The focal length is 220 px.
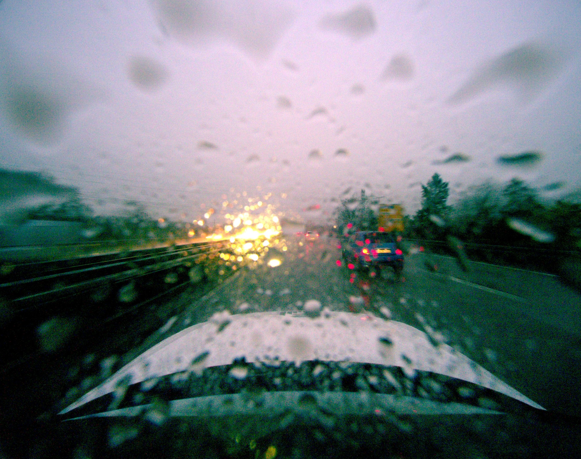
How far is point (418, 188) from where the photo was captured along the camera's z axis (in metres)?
24.8

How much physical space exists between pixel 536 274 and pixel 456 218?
457 inches

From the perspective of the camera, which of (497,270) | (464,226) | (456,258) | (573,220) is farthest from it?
(573,220)

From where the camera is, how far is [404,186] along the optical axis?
2538 centimetres

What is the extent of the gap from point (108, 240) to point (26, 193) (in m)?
36.9

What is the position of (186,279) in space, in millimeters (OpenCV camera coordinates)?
(-3166, 1475, 6368)

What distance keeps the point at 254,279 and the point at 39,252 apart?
599 cm

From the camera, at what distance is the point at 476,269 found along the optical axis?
315 inches

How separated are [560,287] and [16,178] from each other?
50.6 metres

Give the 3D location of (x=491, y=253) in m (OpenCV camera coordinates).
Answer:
(11.65, 1.50, 12.87)

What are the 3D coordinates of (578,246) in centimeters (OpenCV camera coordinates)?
(2210, 138, 1689)

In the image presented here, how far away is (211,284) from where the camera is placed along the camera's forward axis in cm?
650

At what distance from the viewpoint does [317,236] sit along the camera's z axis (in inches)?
1076

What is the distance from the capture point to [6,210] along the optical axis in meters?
30.0

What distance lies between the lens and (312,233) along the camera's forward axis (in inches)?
1075

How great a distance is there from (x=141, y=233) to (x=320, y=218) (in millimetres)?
36946

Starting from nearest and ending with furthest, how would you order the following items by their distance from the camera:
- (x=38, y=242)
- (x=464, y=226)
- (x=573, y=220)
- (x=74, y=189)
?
1. (x=38, y=242)
2. (x=464, y=226)
3. (x=573, y=220)
4. (x=74, y=189)

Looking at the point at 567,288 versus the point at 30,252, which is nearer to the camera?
the point at 567,288

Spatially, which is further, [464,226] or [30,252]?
[464,226]

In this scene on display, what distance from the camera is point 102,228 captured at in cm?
822

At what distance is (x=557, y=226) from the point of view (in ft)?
57.8

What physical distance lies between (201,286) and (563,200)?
26682mm

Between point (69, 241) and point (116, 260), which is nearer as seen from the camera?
point (116, 260)
